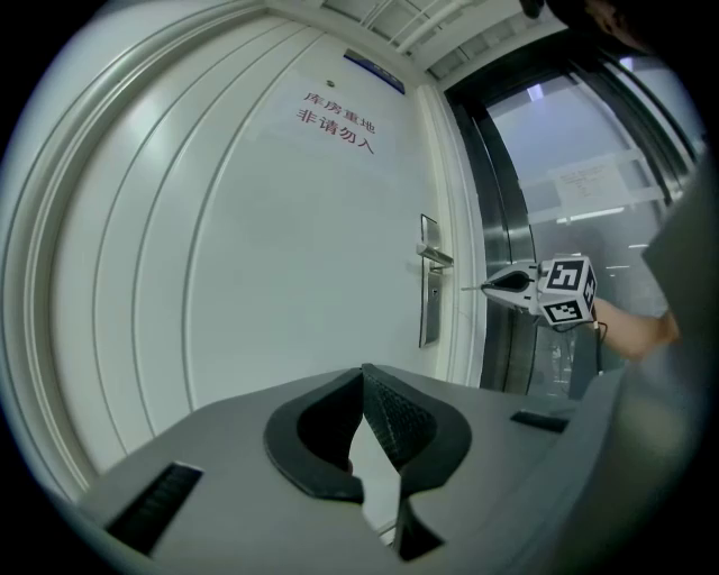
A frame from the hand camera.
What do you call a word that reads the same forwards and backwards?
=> It's called a palindrome.
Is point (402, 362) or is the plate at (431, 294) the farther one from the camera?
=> plate at (431, 294)
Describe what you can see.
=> A fisheye view over a gripper shows a closed white door with Chinese writing on it, and on the right a second gripper with black-and-white markers near the door handle, in front of dark-framed glass.
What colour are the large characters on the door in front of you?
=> Red.
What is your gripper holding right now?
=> Nothing, it's empty.
